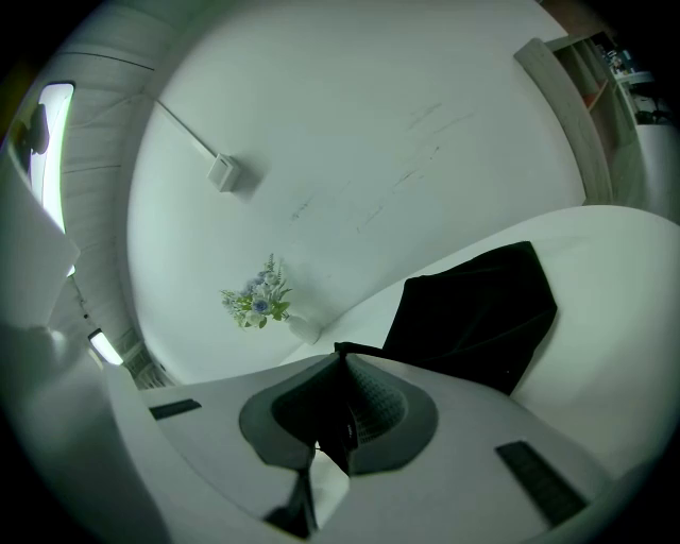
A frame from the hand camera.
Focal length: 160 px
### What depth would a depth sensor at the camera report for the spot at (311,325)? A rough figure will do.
552 millimeters

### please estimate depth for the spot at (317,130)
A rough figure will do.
337 millimeters

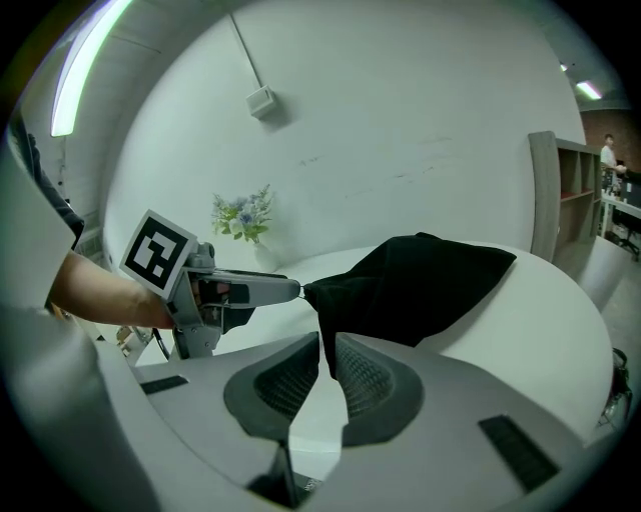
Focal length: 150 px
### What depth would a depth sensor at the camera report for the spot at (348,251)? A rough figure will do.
514 millimeters

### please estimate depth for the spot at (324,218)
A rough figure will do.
518 millimeters

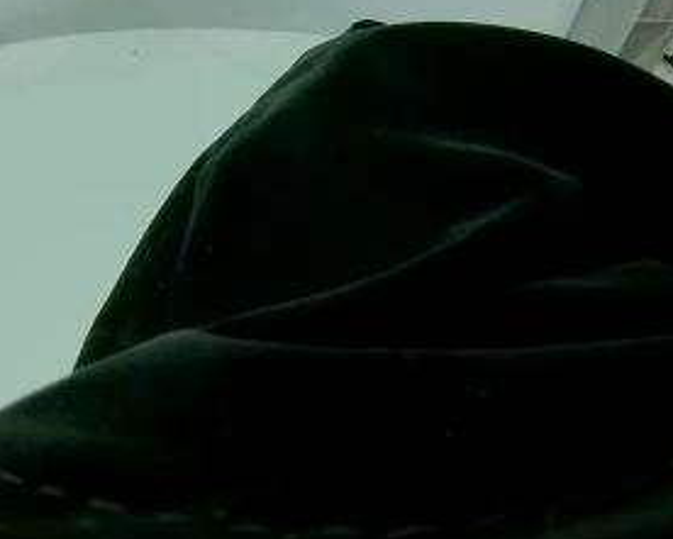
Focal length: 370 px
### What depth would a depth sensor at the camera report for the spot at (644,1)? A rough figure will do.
442 millimeters

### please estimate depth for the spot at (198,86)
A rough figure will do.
209 millimeters

